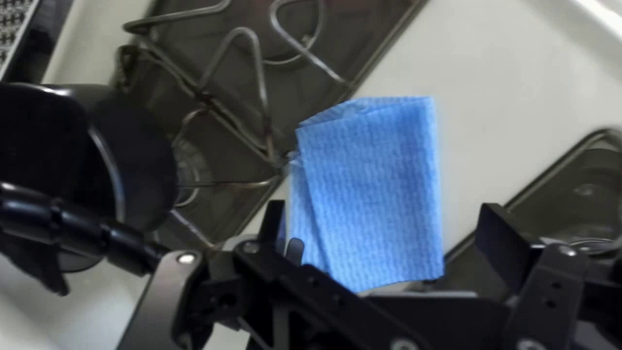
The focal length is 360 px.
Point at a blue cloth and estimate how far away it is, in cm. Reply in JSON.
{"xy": [366, 193], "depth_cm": 34.4}
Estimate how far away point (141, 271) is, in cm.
12.6
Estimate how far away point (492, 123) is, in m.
0.31
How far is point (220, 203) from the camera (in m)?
0.41
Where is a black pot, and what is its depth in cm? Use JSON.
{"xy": [85, 145], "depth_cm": 25.1}
